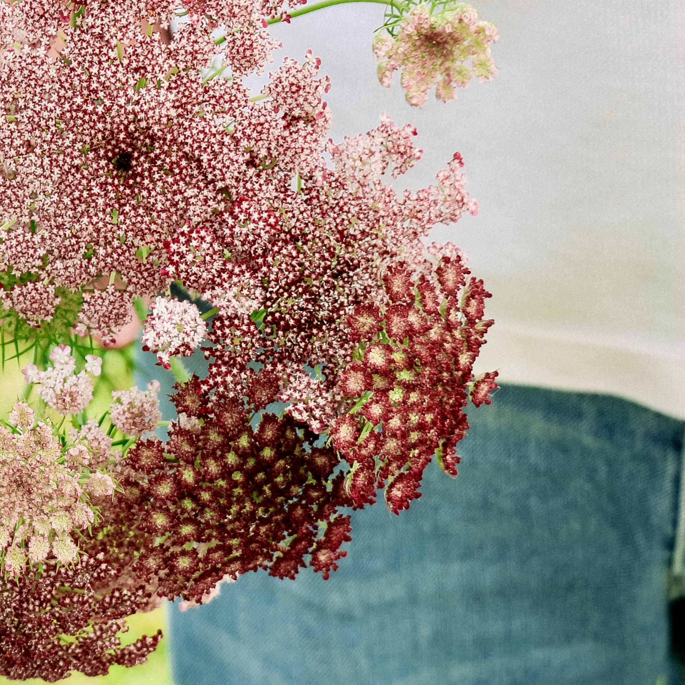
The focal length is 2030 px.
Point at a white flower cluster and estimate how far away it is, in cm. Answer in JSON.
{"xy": [27, 487], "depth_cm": 70.6}
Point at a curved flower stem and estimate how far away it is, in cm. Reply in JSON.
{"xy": [332, 4], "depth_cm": 77.2}
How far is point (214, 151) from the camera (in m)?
0.719
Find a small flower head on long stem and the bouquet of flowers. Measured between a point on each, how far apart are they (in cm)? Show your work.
Small flower head on long stem: at (433, 46), depth ≈ 74.7 cm
Bouquet of flowers: at (93, 203), depth ≈ 72.2 cm
Offset across the image ≈ 13.8 cm
Depth offset = 74.7 - 72.2 = 2.5 cm
Total distance = √(offset across the image² + depth offset²) = √(13.8² + 2.5²) = 14.0 cm
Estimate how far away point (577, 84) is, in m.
0.978
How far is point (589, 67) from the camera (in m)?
0.969
